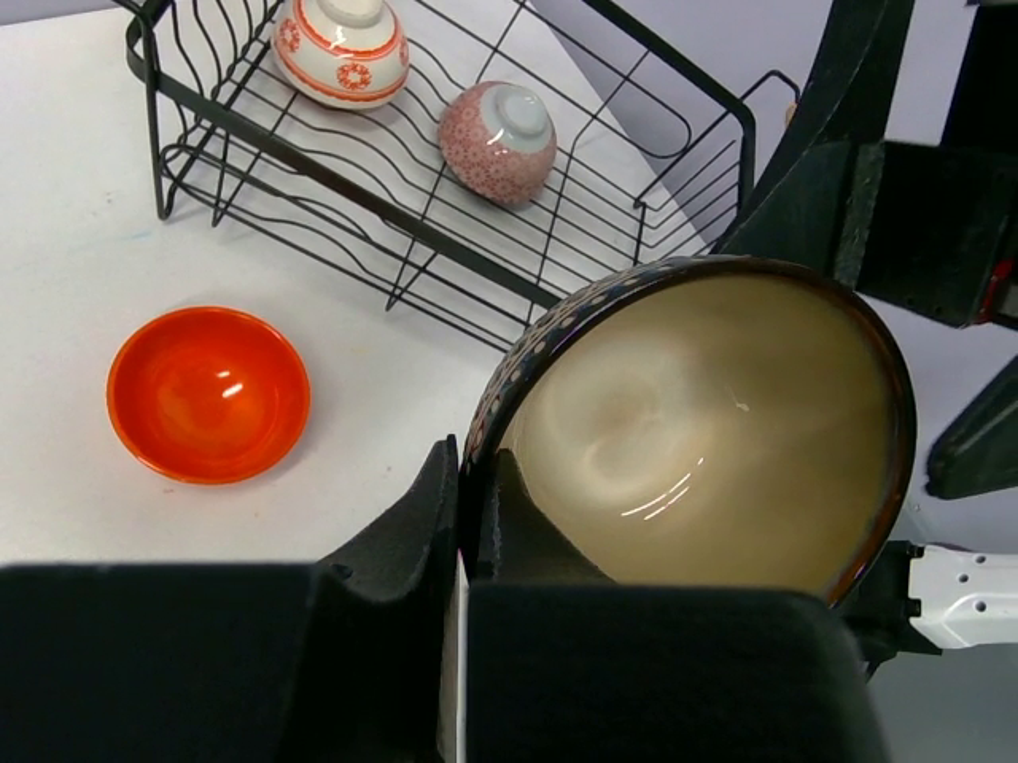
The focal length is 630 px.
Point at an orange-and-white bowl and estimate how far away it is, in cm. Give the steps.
Position in the image: (341, 48)
Endpoints: (275, 56), (407, 56)
Apparent size = 407 − 275 = 132 px
Physical size ≈ 10.4 cm
Depth = focal length × physical size / apparent size = 630 × 10.4 / 132 = 49.6 cm
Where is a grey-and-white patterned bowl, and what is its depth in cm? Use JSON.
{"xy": [700, 429], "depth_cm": 17.7}
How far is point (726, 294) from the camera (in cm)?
14.3
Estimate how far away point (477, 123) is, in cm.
52.7
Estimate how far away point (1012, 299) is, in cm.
17.8
